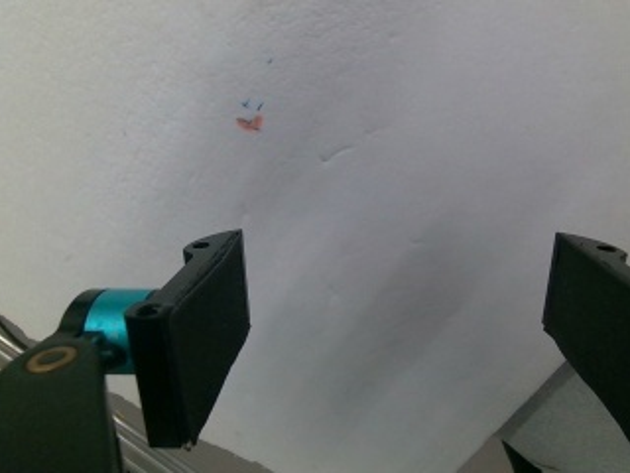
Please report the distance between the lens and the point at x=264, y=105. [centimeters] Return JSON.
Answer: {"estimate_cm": 14.8}
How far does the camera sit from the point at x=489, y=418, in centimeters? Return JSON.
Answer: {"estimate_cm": 16.0}
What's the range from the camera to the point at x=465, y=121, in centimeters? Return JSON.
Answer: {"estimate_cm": 13.6}
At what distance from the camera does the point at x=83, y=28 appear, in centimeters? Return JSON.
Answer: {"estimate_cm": 15.5}
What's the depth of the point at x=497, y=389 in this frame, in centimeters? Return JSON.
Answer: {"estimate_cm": 15.5}
